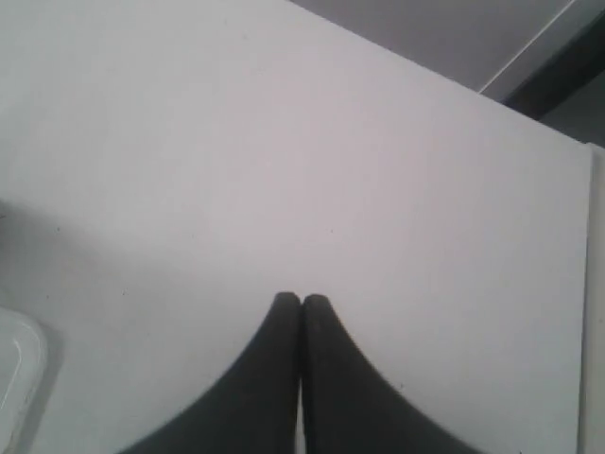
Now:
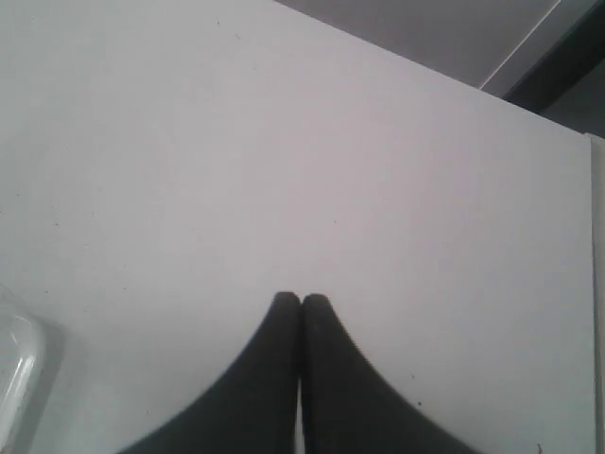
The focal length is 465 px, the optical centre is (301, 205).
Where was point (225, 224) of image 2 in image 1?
[224, 231]
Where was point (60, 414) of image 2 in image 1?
[60, 418]
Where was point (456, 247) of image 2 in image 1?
[451, 257]
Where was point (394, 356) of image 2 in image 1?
[386, 365]
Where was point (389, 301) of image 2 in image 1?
[384, 310]
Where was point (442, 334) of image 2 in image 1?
[434, 344]
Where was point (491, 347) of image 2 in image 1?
[481, 357]
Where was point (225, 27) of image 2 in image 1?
[228, 26]
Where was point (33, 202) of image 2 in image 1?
[34, 206]
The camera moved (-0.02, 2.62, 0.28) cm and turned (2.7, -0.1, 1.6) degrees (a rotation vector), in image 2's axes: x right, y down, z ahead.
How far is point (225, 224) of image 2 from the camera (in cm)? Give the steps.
Match in image 1: (224, 231)
Lens distortion: small
With the camera's turn undone = (224, 231) rotated by (-2.7, 0.1, -1.6) degrees = (226, 255)
Disparity in y = 255 - 224 = 31 px
Pixels from centre = 255 - 205 = 50 px
Depth = (focal length * move down - pixels from centre * move ahead) / disparity = (465 * 2.62 - 50 * 0.28) / 31 = (1218.3 - 14) / 31 = 1204.3 / 31 = 38.8 cm
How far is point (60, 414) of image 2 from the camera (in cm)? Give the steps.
Match in image 1: (60, 418)
Lens distortion: small
With the camera's turn undone = (60, 418) rotated by (-2.7, 0.1, -1.6) degrees = (62, 452)
Disparity in y = 452 - 414 = 38 px
Pixels from centre = 452 - 205 = 247 px
Depth = (focal length * move down - pixels from centre * move ahead) / disparity = (465 * 2.62 - 247 * 0.28) / 38 = (1218.3 - 69.16) / 38 = 1149.14 / 38 = 30.2 cm
